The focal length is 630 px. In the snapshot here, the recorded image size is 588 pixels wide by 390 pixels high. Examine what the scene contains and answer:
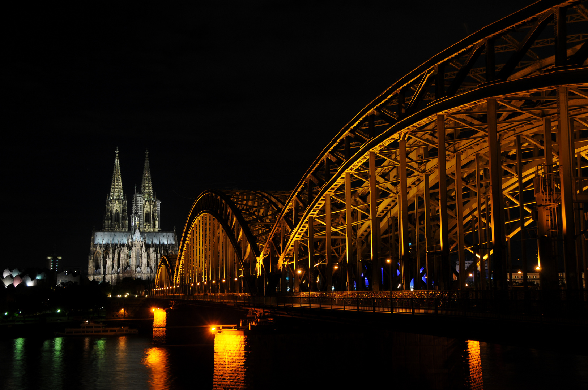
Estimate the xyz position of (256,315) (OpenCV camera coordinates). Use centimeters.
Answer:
(-255, 827, 4325)

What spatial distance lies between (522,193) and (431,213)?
23.9m

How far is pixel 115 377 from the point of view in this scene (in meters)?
54.5

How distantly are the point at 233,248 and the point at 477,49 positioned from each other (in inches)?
2244

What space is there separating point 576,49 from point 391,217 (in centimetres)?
2130

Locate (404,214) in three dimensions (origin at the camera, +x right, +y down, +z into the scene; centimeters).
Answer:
(504, 90, 2877)

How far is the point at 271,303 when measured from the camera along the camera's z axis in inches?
1601

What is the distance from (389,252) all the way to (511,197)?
12407 millimetres

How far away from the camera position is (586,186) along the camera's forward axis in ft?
119

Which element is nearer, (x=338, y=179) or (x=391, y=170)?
(x=338, y=179)

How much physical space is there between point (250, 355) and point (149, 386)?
18.9 m

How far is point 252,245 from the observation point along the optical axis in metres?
62.0

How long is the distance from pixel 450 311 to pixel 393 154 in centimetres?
2713

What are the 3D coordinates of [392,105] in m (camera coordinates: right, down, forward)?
(5.40, -4.91, 34.34)

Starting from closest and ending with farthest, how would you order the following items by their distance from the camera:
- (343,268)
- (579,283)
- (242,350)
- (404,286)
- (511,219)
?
1. (579,283)
2. (404,286)
3. (242,350)
4. (511,219)
5. (343,268)

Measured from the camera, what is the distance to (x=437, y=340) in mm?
29656

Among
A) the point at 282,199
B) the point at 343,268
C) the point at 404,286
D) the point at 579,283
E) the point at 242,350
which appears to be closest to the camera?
the point at 579,283

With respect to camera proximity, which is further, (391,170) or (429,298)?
(391,170)

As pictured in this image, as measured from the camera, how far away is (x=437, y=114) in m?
27.5

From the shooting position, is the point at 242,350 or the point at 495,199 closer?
the point at 495,199

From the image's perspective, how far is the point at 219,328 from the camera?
37.9 meters

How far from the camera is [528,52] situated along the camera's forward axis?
2923 centimetres

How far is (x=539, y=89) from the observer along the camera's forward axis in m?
22.1
